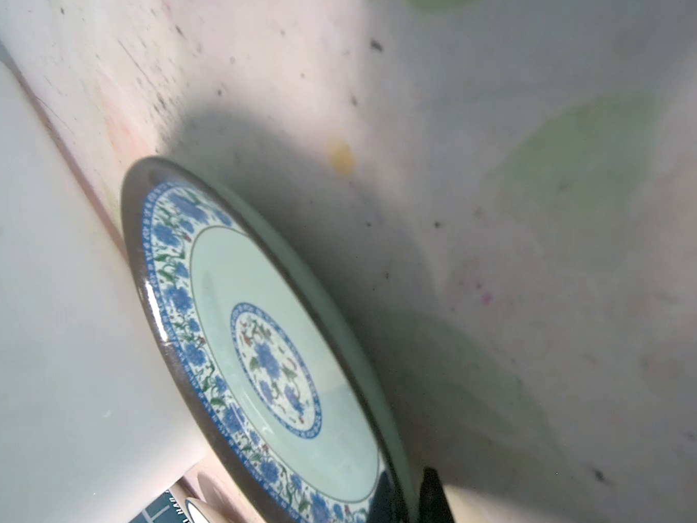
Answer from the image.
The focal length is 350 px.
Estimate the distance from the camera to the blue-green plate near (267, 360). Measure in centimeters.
13.5
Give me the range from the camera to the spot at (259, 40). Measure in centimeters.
8.2
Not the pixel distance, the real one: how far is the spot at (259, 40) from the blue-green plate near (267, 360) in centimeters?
9.6
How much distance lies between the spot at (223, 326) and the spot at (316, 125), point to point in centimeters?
9.8
